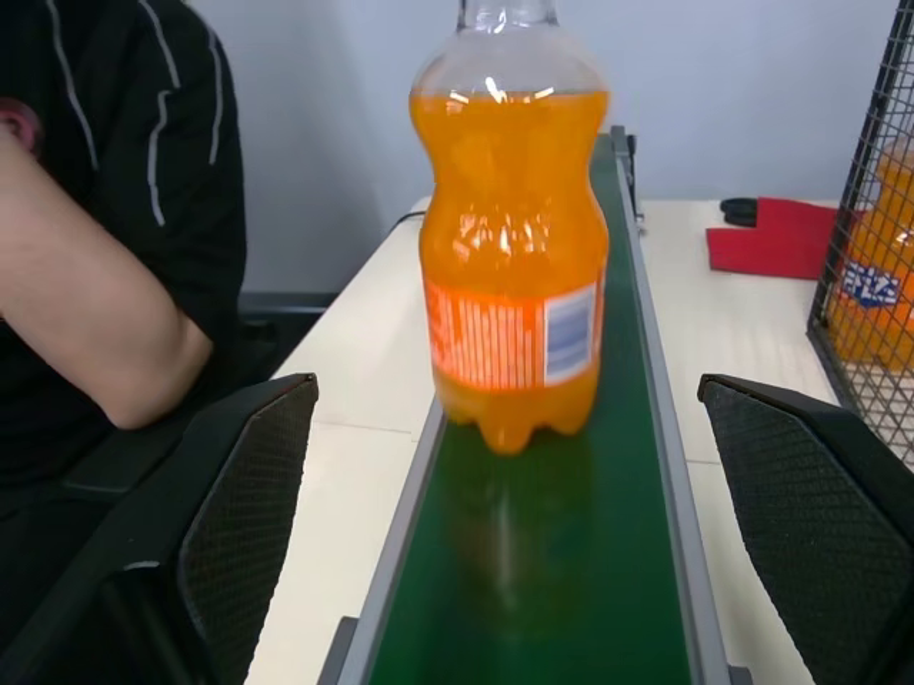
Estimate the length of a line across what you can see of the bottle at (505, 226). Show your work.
Real span: about 5.8 cm
Edges: (423, 226), (606, 226)
Span in the image = 606 - 423 = 183 px
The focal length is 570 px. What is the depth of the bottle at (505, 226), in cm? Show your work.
Depth = focal length * real span / span in the image = 570 * 5.8 / 183 = 18.1 cm
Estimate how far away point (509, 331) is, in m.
0.18
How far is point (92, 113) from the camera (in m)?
0.46
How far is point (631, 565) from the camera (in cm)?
15.3
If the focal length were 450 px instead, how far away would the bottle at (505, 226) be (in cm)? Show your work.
Depth = focal length * real span / span in the image = 450 * 5.8 / 183 = 14.3 cm
